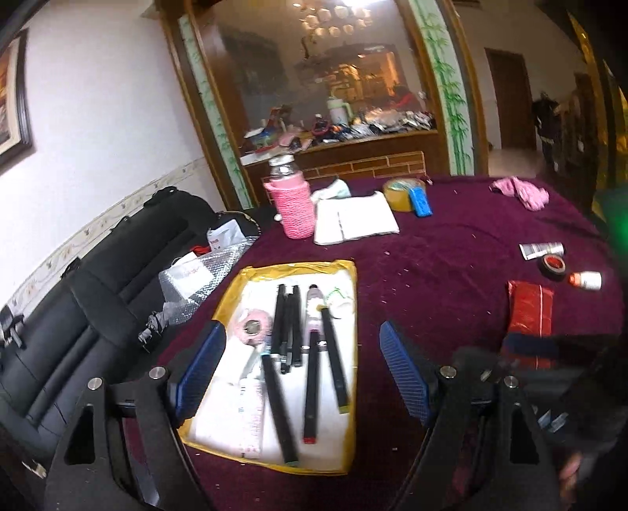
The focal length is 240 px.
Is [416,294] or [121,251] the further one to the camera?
[121,251]

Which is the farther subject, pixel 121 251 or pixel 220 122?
pixel 220 122

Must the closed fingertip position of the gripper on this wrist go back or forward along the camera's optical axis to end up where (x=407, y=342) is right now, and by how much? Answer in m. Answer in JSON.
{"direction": "back", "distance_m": 0.046}

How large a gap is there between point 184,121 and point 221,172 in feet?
1.895

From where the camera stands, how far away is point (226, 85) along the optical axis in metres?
1.227

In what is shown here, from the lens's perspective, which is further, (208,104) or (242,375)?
(208,104)

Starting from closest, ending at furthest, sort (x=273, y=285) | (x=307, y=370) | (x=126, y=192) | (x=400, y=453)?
(x=400, y=453) < (x=307, y=370) < (x=273, y=285) < (x=126, y=192)

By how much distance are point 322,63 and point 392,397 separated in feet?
5.050

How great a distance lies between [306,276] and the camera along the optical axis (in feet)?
1.254

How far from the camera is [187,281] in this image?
0.990 meters

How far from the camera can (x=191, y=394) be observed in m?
0.067

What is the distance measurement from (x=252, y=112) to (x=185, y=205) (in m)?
0.763

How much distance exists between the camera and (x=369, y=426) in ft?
0.614

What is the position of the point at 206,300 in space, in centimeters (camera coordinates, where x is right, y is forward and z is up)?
(-18.6, 44.0, -8.1)

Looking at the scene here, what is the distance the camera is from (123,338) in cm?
77.9

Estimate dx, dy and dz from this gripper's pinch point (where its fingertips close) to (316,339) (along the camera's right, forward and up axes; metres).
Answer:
(0.017, 0.155, -0.063)

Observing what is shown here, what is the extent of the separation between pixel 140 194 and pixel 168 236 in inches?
15.64

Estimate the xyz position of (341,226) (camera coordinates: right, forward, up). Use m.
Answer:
(0.085, 0.516, 0.070)

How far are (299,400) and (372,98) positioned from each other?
4.732 feet

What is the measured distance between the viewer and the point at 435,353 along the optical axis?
0.230 m

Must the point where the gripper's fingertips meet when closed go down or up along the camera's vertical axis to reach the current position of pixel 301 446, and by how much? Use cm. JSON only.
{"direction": "down", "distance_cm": 14.7}

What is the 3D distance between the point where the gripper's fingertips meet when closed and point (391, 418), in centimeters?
16.0

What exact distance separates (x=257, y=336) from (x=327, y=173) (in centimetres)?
114.9

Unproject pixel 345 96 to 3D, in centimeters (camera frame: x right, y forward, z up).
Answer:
(25.1, 116.3, 94.4)

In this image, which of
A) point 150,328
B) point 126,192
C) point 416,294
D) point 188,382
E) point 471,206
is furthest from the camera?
point 126,192

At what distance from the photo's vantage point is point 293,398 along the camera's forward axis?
23.5 centimetres

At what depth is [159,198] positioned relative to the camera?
4.090 ft
